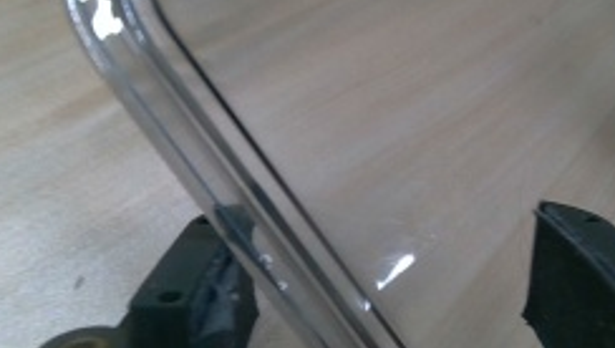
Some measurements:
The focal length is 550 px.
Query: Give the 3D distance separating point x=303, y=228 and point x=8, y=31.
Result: Estimated: 3 in.
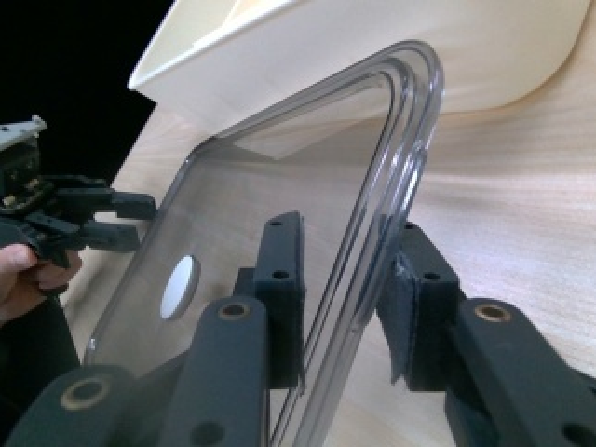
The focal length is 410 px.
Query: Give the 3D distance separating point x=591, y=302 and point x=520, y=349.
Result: Estimated: 2 in.
